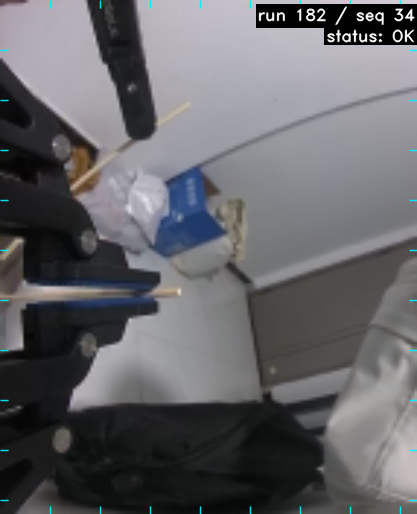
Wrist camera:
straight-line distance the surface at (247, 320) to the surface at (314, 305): 56 cm
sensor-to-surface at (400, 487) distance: 13 cm
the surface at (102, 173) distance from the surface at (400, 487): 129 cm
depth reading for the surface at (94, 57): 90 cm
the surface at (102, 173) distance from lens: 118 cm
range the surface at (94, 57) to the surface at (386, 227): 220 cm
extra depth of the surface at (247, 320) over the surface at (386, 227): 37 cm
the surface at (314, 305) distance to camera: 231 cm
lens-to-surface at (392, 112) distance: 118 cm
